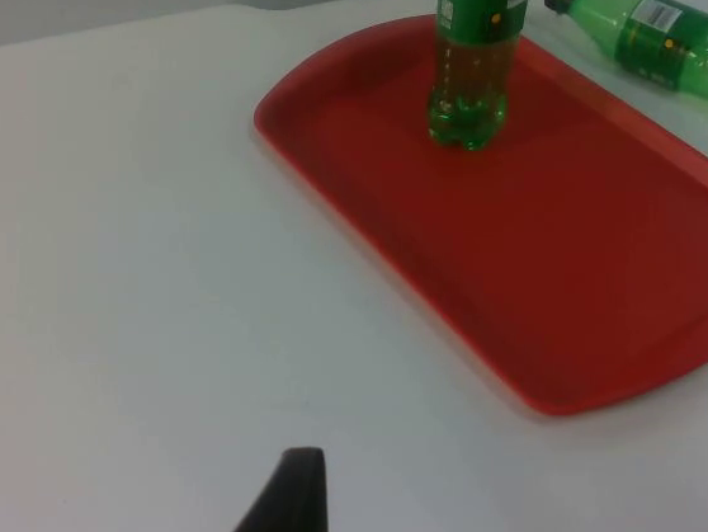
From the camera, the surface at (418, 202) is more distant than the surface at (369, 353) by 91 millimeters.
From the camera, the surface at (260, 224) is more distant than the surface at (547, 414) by 109 millimeters.
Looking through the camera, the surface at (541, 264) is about 530 millimeters away.
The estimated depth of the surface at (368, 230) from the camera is 541 millimeters.
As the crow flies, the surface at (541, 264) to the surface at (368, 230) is 120 millimeters.
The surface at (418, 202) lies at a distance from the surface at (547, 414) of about 192 millimeters.
